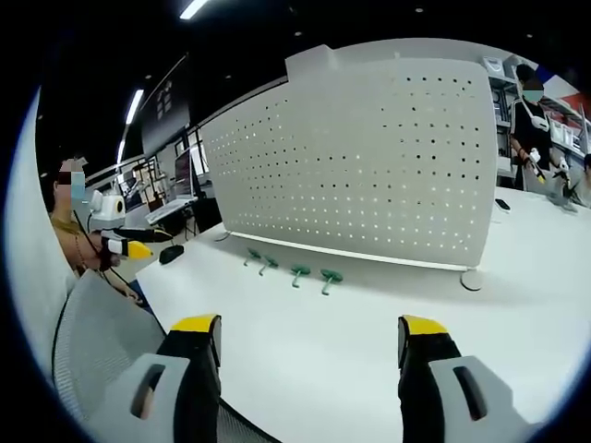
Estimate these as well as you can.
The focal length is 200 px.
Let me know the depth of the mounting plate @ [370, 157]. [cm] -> roughly 29.9 cm
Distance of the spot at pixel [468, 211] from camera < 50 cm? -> yes
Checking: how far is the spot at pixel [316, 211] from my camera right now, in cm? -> roughly 40.6 cm
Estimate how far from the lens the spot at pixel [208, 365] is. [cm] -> roughly 6.2 cm
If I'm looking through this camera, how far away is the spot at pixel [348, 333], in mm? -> roughly 234 mm
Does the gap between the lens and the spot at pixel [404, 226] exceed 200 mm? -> yes
